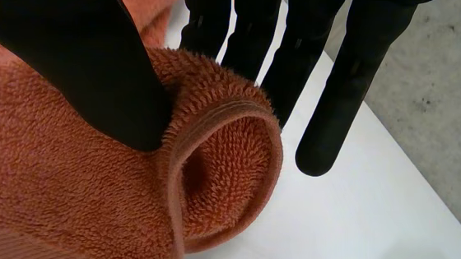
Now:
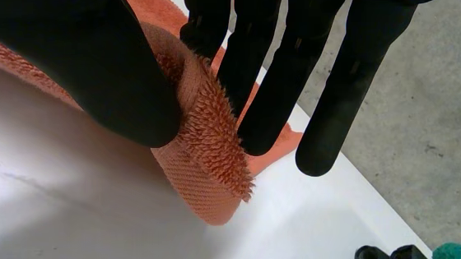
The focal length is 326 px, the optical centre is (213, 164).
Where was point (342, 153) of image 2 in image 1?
[429, 186]
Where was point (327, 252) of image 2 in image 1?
out of view
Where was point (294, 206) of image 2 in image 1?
[388, 245]
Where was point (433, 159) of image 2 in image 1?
out of view
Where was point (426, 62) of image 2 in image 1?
out of view
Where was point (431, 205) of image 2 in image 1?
out of view
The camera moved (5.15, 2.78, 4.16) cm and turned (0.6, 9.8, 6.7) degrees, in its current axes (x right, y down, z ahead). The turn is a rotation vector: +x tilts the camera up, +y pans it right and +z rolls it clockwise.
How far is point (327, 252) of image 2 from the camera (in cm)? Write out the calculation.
Same point in image 1: out of view, so can't triangulate
Depth ≈ 30.0 cm
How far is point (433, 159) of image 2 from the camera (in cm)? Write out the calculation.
Same point in image 1: out of view, so can't triangulate
Depth ≈ 51.6 cm
